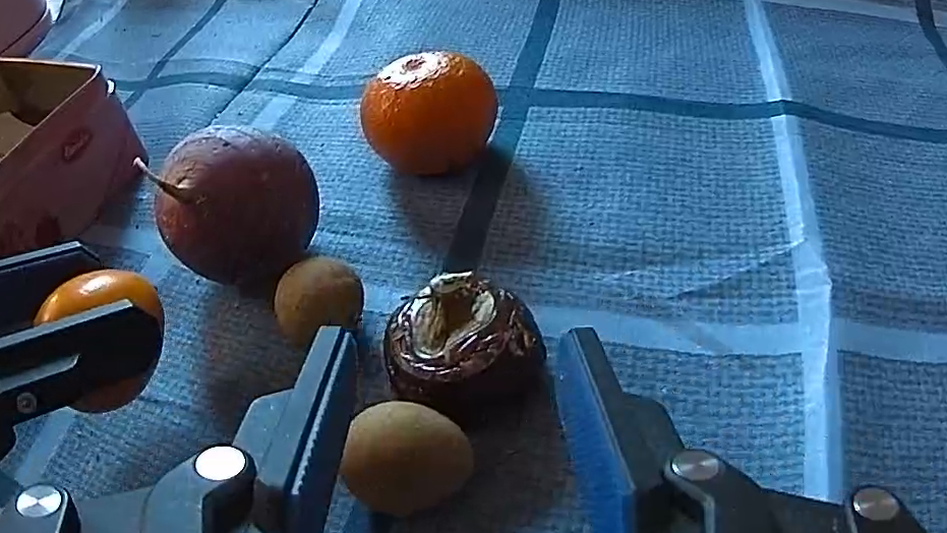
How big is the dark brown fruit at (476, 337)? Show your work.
Physical size ~ 3.8 cm
Opposite edges: (390, 384), (529, 310)
Size in pixels = sqrt((529 - 390)**2 + (384 - 310)**2) = 157 px
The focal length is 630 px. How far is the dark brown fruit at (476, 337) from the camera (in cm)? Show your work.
Distance from the camera = focal length * physical size / size in pixels = 630 * 3.8 / 157 = 15.2 cm
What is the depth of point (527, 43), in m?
0.277
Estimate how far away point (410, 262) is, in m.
0.191
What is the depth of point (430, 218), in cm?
20.4
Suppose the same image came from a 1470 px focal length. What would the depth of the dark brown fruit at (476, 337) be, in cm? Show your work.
Distance from the camera = focal length * physical size / size in pixels = 1470 * 3.8 / 157 = 35.6 cm
